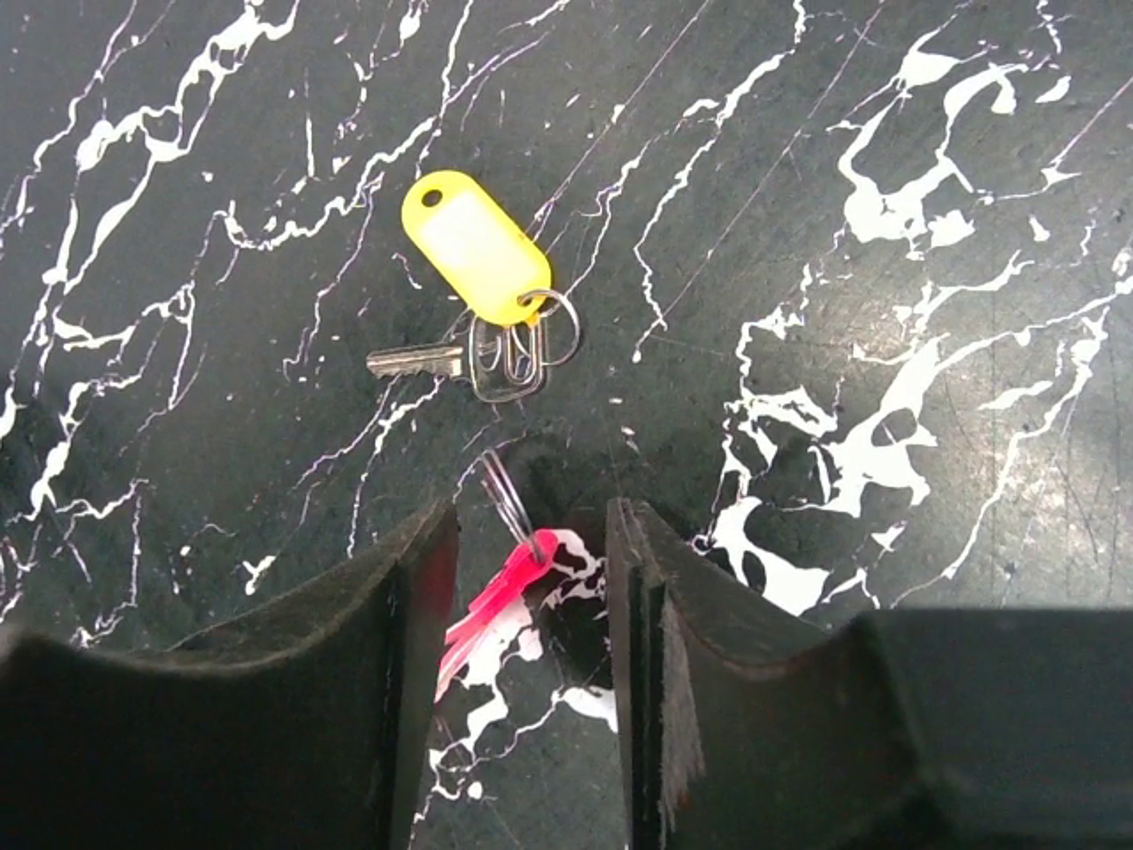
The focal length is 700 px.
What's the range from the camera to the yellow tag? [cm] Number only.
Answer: 17.2
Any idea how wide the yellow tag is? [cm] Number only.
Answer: 2.2
